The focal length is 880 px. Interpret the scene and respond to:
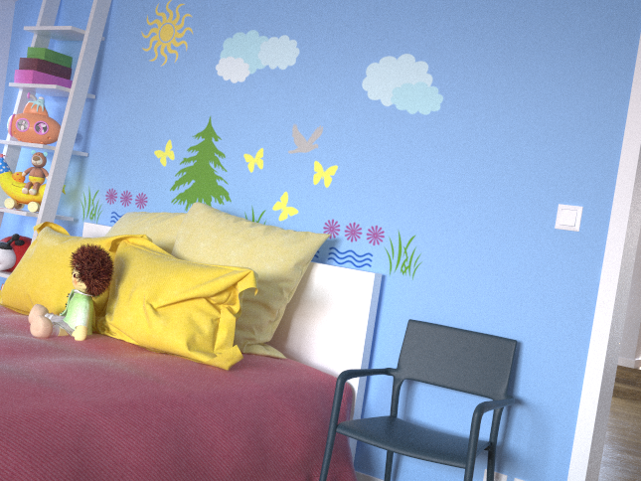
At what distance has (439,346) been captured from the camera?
9.75ft

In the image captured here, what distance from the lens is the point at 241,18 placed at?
3.65 metres

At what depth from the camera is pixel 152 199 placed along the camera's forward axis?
387 cm

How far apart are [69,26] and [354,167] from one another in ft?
5.13

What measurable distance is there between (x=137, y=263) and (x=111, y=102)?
1.33 m

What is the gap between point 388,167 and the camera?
10.5 ft

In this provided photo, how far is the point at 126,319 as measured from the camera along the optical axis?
2.85m

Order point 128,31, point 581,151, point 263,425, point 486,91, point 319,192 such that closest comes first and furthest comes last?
point 263,425
point 581,151
point 486,91
point 319,192
point 128,31

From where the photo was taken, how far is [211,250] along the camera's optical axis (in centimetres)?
317

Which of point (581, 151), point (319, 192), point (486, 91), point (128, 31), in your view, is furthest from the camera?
point (128, 31)

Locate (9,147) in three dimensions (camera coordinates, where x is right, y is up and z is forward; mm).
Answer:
(-1460, 435, 4143)

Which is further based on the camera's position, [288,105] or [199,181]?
[199,181]

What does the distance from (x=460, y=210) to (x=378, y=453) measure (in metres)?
0.92

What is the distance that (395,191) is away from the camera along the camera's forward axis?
125 inches

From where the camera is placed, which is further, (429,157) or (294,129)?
(294,129)

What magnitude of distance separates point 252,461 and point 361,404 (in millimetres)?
710

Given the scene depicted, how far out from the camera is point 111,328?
292cm

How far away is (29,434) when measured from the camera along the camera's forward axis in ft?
6.45

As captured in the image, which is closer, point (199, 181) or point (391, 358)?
point (391, 358)

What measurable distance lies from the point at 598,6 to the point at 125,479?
202 centimetres

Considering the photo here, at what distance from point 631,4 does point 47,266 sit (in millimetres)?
2165

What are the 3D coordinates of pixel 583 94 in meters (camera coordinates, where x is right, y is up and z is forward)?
(0.84, 0.46, 2.82)

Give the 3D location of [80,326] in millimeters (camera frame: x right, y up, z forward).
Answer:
(-773, -276, 2815)
